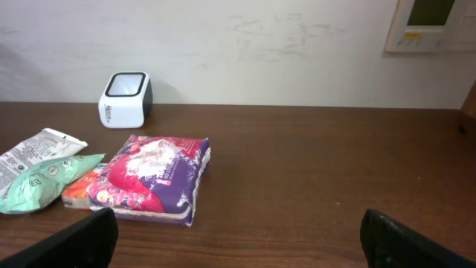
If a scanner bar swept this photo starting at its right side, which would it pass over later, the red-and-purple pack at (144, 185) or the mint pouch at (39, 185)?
the mint pouch
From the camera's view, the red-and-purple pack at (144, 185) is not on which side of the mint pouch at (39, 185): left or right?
left
